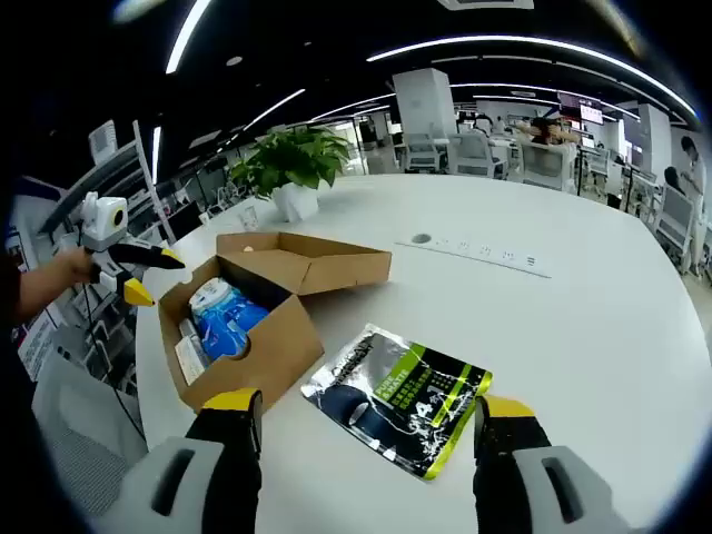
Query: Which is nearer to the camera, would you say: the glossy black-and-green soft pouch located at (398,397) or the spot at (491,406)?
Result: The glossy black-and-green soft pouch located at (398,397) and the spot at (491,406) differ in depth, and the closer of them is the spot at (491,406).
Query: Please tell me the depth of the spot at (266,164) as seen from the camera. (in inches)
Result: Measured from the camera, the spot at (266,164) is 22.1 in away.
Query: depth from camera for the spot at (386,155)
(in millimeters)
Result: From the viewpoint of this photo, the spot at (386,155) is 5035 mm away.
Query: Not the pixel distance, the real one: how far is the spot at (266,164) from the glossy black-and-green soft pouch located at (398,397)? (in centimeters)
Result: The distance separating the spot at (266,164) and the glossy black-and-green soft pouch located at (398,397) is roughly 66.2 cm.
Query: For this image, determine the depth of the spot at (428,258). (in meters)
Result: The estimated depth of the spot at (428,258) from the camera is 0.386 m.
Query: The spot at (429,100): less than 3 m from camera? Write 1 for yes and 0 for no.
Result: 0
